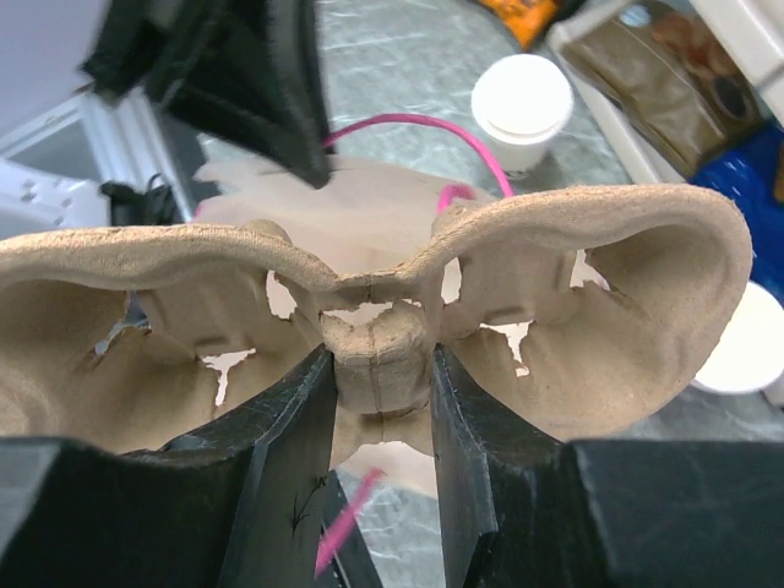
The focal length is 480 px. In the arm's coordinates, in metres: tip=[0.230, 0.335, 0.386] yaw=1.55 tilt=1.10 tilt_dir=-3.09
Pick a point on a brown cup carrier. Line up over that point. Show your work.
Brown cup carrier: pixel (608, 355)
Spot straight below the gripper: (383, 351)
Gap right in the picture ≈ 0.069 m
Gap up in the picture ≈ -0.002 m
Picture right, in the arm's axes = (cos(yaw), sin(yaw)) = (cos(1.55), sin(1.55)) = (0.021, 1.000)
Picture up, in the arm's axes = (-sin(yaw), cos(yaw)) = (-1.000, 0.021)
Move = gap right * picture right + gap up * picture up = 0.069 * (0.021, 1.000) + (-0.002) * (-1.000, 0.021) = (0.003, 0.069) m
Target = tip + move = (0.230, 0.335) + (0.003, 0.069) = (0.233, 0.404) m
Length of the move = sqrt(0.003^2 + 0.069^2) = 0.069 m
Lined up before moving (within 0.02 m)? 0.069 >= 0.02, so no
